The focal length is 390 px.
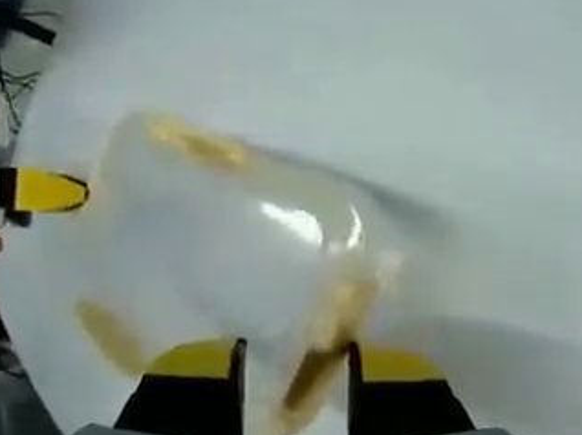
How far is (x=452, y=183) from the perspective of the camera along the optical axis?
0.565ft

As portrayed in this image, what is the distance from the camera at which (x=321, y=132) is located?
218 millimetres

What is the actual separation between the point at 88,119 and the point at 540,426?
1.628 ft

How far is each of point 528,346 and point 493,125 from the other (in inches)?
4.10

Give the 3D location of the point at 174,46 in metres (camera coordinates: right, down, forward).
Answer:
(-0.108, -0.156, 0.322)

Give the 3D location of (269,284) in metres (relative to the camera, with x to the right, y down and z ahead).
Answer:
(-0.012, 0.039, 0.220)

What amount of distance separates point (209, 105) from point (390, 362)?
0.235m

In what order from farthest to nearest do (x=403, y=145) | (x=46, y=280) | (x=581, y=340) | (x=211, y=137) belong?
(x=46, y=280) → (x=211, y=137) → (x=403, y=145) → (x=581, y=340)

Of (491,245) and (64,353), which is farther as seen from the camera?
(64,353)

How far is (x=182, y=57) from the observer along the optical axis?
0.310m

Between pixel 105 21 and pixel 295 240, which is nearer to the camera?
pixel 295 240

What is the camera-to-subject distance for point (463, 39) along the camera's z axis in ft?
0.571

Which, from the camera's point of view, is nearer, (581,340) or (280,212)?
(581,340)

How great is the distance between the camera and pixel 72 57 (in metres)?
0.501

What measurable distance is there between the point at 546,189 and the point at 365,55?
0.412ft

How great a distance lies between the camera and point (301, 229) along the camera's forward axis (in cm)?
21.6

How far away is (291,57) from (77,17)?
54.7cm

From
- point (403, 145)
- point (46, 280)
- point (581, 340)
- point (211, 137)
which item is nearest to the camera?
point (581, 340)

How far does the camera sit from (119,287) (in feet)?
1.015

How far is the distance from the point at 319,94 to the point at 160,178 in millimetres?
148

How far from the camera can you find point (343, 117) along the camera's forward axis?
21.1cm

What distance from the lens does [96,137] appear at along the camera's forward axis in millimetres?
382

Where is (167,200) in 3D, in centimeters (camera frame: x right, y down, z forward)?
(-9.4, -1.2, 28.6)
